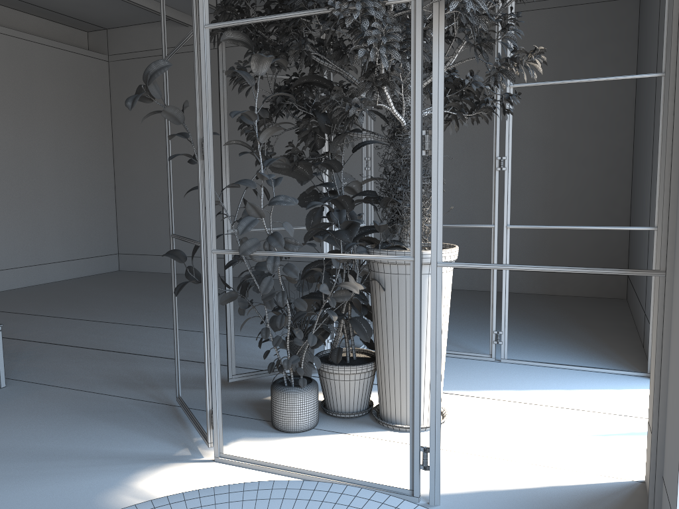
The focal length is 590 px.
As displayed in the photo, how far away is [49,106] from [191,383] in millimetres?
6918

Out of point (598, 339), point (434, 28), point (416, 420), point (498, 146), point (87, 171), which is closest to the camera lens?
point (434, 28)

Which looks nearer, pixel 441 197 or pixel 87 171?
pixel 441 197

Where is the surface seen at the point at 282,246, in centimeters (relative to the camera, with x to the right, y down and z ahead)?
(-27, -4, 280)

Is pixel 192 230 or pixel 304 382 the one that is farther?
pixel 192 230

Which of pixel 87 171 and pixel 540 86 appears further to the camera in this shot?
pixel 87 171

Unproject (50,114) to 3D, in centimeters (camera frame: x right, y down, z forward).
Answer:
(-463, -223, 940)

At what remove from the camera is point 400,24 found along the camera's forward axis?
8.75 ft

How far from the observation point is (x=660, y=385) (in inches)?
89.7

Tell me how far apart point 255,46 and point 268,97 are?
3.76 feet

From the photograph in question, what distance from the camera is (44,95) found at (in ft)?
30.5

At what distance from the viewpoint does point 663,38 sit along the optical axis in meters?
4.65

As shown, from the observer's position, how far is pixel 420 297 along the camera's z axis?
2.62 metres

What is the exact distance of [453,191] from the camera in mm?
8360

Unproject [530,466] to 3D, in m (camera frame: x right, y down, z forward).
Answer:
(0.99, 1.11, 3.06)

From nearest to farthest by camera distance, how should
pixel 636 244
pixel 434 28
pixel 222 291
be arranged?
pixel 434 28
pixel 636 244
pixel 222 291

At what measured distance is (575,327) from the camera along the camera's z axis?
613 centimetres

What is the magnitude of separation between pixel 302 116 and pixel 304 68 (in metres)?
0.73

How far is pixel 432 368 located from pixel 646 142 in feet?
14.4

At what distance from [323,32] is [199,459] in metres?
2.44

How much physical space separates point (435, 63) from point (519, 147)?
586 cm

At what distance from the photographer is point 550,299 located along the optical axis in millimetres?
7682

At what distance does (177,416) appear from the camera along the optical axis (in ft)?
12.4
